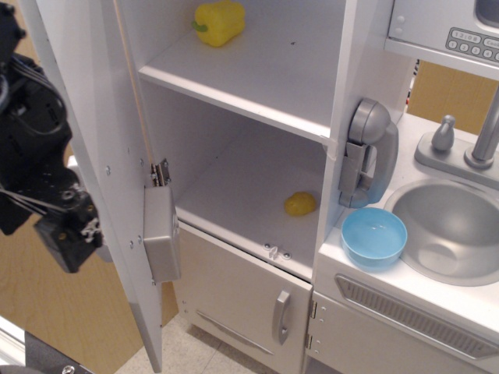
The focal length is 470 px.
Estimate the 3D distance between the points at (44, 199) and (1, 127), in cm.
3.7
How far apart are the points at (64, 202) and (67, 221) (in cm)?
1.8
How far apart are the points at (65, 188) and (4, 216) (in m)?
0.08
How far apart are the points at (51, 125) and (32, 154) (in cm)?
1.7
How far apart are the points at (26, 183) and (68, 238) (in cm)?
3.4
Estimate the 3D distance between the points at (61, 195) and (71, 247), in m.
0.04
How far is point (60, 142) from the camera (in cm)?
24.4
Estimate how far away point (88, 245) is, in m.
0.27
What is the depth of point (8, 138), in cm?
21.5
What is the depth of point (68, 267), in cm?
26.4
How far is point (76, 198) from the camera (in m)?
0.22
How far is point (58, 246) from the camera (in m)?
0.24
